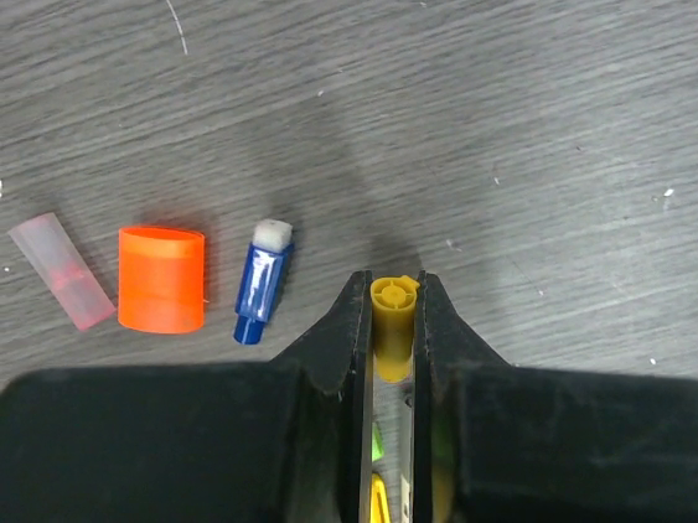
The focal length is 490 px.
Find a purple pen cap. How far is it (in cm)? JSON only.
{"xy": [42, 241], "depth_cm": 15.3}
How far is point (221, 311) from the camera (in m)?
0.166
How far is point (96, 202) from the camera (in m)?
0.158
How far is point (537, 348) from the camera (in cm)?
16.4
